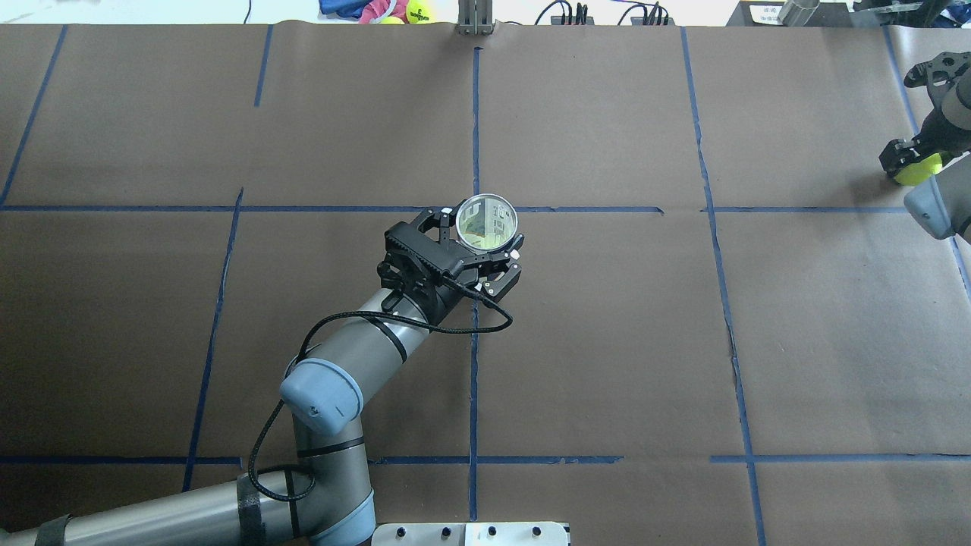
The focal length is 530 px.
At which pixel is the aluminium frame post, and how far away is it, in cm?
(475, 17), 99.2 cm
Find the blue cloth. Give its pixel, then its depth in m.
(346, 10), 1.175 m
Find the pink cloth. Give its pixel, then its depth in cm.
(373, 11), 115.9 cm
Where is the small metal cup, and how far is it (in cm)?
(793, 13), 107.6 cm
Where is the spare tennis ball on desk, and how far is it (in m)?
(418, 13), 1.120 m
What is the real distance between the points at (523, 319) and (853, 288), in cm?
53.6
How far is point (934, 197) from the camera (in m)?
0.662
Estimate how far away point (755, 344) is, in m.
0.817
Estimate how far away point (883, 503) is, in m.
0.742
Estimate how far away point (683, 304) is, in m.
0.842
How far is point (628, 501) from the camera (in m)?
0.738
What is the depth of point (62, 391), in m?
0.784
